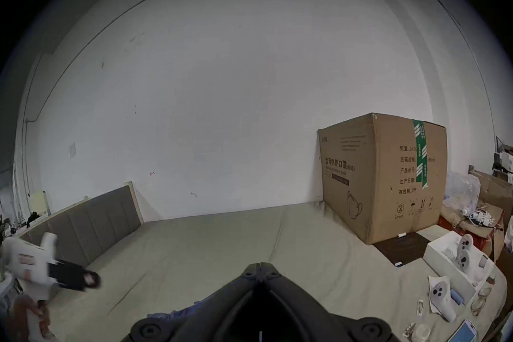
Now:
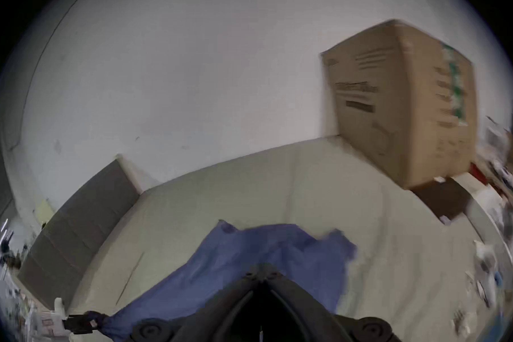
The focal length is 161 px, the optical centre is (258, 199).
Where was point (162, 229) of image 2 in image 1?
[165, 258]
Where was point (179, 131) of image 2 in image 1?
[190, 178]
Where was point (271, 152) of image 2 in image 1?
[265, 211]
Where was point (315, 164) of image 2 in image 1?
[299, 224]
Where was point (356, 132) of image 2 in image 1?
[336, 200]
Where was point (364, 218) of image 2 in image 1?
[329, 266]
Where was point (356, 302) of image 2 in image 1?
hidden
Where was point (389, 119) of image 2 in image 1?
[358, 191]
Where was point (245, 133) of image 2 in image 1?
[245, 192]
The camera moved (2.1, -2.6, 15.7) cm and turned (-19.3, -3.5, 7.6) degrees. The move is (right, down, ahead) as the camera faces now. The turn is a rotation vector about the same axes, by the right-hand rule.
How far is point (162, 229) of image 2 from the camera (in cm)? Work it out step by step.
Match in image 1: (165, 258)
Lens distortion: too large to triangulate
Depth ≈ 56.0 cm
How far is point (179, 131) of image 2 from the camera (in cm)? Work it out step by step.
Match in image 1: (190, 178)
Lens distortion: too large to triangulate
Depth ≈ 86.1 cm
